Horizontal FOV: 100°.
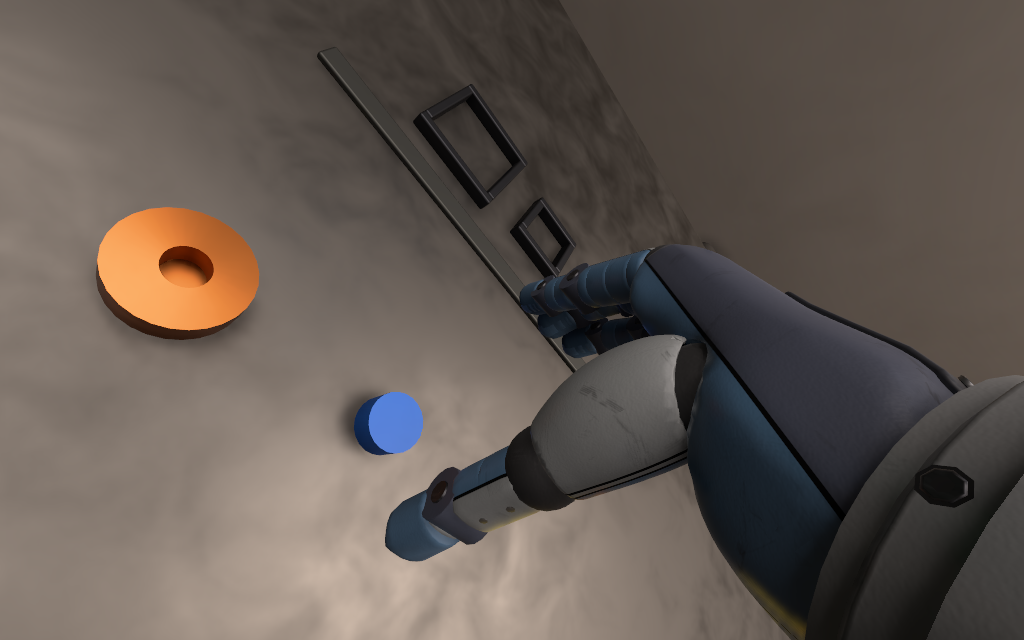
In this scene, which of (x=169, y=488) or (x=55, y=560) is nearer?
(x=55, y=560)

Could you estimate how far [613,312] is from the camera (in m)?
0.17

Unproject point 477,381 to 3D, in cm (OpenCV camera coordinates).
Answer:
(-2.5, 4.5, 31.6)

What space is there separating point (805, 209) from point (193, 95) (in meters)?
1.54

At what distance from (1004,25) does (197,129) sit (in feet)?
4.98

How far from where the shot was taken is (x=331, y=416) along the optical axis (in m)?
0.24

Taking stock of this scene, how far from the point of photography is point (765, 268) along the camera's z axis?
1492 mm

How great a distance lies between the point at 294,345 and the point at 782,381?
0.23 m

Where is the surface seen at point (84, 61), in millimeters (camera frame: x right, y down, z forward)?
(-201, -122, 204)

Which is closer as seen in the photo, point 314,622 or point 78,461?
point 78,461

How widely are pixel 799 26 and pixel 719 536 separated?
1431mm

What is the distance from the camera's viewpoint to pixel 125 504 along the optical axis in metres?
0.17

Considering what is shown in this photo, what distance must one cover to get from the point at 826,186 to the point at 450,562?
1483mm

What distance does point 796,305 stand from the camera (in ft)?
0.26

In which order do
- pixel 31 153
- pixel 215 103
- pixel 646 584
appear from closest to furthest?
pixel 31 153 → pixel 215 103 → pixel 646 584

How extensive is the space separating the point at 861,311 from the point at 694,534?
140.9 centimetres

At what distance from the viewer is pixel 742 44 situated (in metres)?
1.14

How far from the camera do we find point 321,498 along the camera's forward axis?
0.732ft

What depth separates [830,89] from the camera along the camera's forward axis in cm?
112.2

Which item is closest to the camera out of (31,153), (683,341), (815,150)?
(683,341)

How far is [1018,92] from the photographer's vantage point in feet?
3.25

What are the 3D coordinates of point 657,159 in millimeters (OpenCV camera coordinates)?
(473, -522, 1409)
